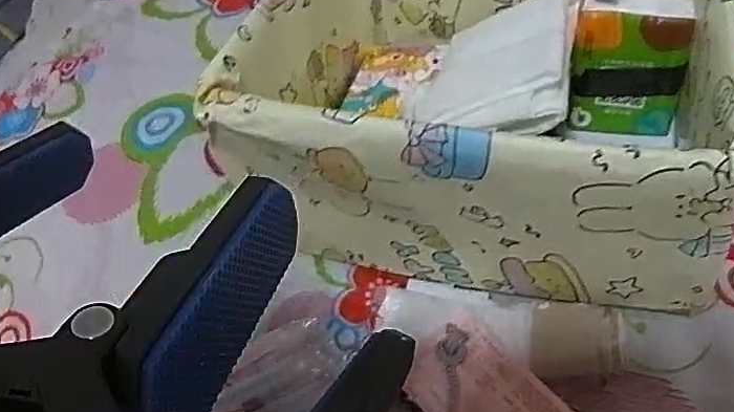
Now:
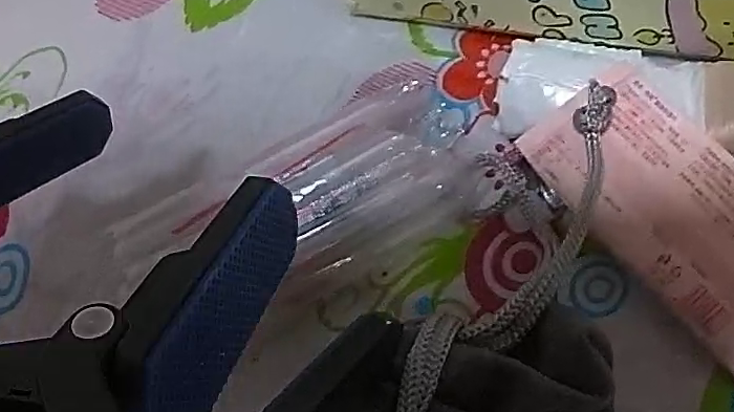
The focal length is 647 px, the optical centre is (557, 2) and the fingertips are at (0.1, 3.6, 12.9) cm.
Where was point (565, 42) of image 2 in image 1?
[430, 284]
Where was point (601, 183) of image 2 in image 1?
[447, 400]
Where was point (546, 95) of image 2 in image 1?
[411, 331]
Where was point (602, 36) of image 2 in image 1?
[458, 280]
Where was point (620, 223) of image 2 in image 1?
out of view
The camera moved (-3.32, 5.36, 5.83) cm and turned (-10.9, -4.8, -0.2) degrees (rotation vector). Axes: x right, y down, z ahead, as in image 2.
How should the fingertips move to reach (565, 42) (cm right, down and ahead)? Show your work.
Match in image 1: (430, 284)
Lens distortion: too large to triangulate
Depth by eye ≈ 20.5 cm
Right of the camera = (x - centre x) × depth / focal length = (565 - 557) × 20.5 / 647 = 0.3 cm
Down from the camera = (y - centre y) × depth / focal length = (42 - 2) × 20.5 / 647 = 1.3 cm
Offset = (right, down, depth) - fingertips = (0.3, 1.3, 20.5) - (0.1, 3.6, 12.9) = (0.2, -2.3, 7.6) cm
Would the fingertips close on that exact spot? no
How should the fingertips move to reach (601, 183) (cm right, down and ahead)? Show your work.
Match in image 1: (447, 400)
Lens distortion: too large to triangulate
Depth by eye ≈ 16.0 cm
Right of the camera = (x - centre x) × depth / focal length = (601 - 557) × 16.0 / 647 = 1.1 cm
Down from the camera = (y - centre y) × depth / focal length = (183 - 2) × 16.0 / 647 = 4.5 cm
Offset = (right, down, depth) - fingertips = (1.1, 4.5, 16.0) - (0.1, 3.6, 12.9) = (1.0, 0.9, 3.1) cm
Would the fingertips close on that exact spot? no
